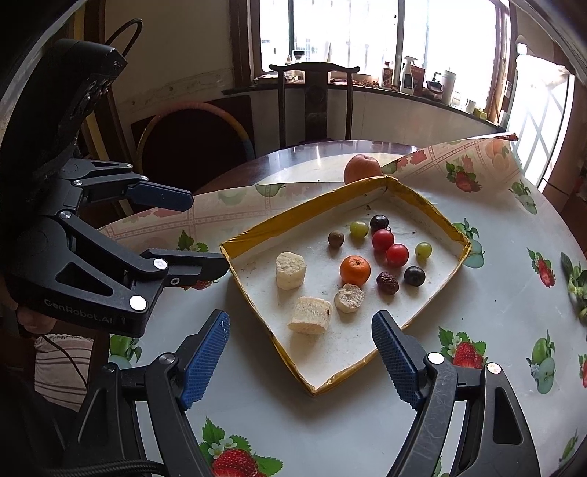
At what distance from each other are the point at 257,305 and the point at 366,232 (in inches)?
6.78

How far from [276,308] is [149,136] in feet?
4.711

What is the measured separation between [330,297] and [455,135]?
62.03 inches

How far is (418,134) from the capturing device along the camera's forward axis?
1.145m

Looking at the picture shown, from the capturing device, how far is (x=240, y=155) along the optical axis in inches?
47.22

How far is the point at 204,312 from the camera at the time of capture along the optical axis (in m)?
0.240

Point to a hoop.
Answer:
(194, 121)

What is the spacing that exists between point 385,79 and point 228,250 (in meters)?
1.311

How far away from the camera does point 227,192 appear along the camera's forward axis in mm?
303

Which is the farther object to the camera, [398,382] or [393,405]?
[393,405]

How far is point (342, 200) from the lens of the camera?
1.055 feet

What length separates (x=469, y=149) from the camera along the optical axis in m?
0.348

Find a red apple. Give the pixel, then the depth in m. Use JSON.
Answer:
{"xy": [362, 168], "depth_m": 0.355}

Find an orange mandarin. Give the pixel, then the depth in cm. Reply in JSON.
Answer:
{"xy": [354, 270], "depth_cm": 24.1}

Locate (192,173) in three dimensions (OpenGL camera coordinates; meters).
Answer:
(-0.675, 0.499, -1.247)

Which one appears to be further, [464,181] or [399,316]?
[464,181]

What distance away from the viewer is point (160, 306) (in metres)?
0.244

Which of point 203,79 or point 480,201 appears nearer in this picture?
point 480,201

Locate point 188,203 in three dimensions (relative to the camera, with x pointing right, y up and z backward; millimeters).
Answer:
(-93, 41, -171)

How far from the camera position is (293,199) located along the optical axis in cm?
36.9
